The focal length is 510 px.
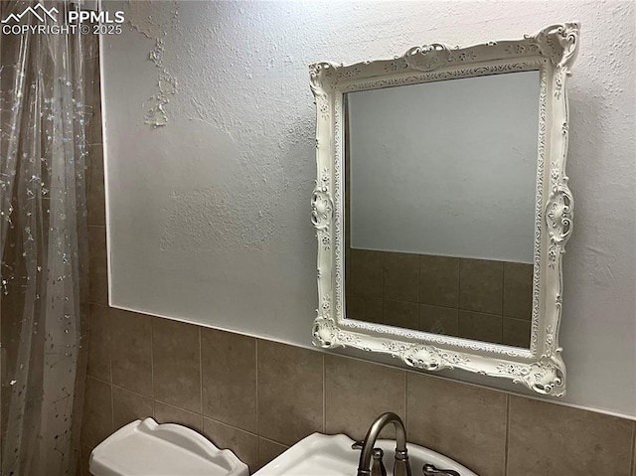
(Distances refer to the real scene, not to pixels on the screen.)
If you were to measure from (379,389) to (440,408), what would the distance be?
0.16 metres

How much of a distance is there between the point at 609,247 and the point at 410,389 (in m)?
0.55

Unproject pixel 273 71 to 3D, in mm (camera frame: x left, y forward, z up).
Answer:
(124, 1433, 466)

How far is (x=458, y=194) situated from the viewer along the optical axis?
1157mm

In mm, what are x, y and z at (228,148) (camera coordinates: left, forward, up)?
(271, 1545, 269)

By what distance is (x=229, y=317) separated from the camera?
1604mm

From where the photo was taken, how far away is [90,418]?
6.68ft

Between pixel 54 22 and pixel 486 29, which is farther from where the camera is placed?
pixel 54 22

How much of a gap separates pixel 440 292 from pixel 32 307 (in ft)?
4.39

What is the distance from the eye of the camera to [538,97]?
40.1 inches

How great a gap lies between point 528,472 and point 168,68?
153 centimetres

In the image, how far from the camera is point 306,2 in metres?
1.35

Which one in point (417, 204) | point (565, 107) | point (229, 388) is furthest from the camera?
point (229, 388)

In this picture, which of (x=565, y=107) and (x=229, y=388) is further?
(x=229, y=388)

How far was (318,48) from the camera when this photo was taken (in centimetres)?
134

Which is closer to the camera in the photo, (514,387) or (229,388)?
(514,387)

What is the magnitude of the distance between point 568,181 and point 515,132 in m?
0.15

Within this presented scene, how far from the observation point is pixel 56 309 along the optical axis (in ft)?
5.81

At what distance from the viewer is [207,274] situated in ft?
5.39

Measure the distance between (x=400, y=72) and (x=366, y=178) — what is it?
260 mm

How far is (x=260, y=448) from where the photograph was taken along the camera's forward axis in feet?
5.06

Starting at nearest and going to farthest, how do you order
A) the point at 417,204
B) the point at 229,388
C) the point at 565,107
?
the point at 565,107 < the point at 417,204 < the point at 229,388

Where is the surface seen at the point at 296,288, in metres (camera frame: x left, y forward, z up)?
(0.06, 1.44, -0.14)
